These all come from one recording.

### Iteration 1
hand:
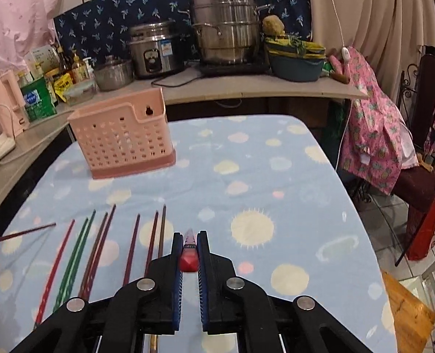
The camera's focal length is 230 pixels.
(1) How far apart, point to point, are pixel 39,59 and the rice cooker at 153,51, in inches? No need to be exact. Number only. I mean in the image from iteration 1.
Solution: 26
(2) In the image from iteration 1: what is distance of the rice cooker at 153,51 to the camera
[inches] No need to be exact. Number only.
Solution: 33

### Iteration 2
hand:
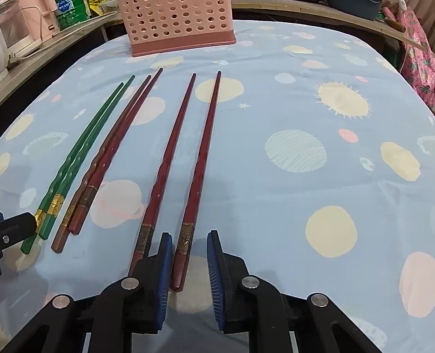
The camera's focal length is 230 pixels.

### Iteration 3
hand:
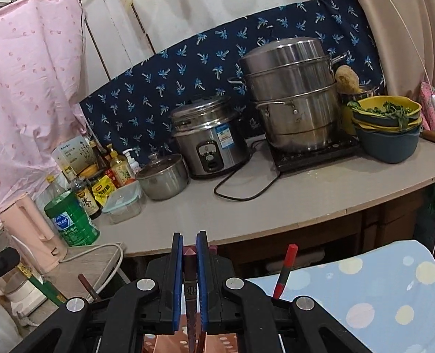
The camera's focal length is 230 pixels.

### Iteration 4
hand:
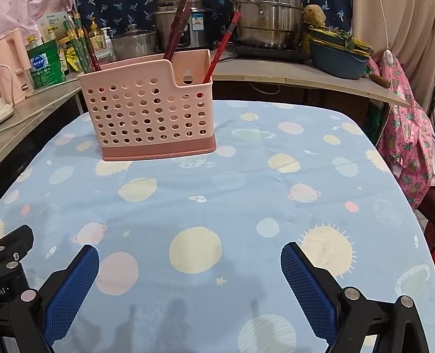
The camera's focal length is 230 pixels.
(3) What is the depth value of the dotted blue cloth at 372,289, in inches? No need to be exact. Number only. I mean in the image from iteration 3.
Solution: 11
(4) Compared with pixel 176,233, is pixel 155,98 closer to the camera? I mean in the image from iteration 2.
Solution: no
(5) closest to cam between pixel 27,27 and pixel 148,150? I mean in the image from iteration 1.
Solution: pixel 148,150
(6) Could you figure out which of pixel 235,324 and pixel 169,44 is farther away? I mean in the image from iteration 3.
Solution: pixel 169,44
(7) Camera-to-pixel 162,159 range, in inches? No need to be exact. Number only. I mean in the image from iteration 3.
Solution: 31
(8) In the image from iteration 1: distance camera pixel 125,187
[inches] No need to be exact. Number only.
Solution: 16
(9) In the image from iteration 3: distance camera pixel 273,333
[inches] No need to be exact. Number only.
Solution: 2
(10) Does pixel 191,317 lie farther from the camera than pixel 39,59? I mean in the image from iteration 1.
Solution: no
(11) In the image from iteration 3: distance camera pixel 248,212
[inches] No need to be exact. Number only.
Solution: 22
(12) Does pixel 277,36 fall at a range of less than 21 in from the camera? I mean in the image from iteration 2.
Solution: yes
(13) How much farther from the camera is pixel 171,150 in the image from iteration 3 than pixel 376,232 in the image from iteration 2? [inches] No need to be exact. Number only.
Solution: 39
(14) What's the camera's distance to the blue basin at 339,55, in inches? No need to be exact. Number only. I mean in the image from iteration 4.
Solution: 23
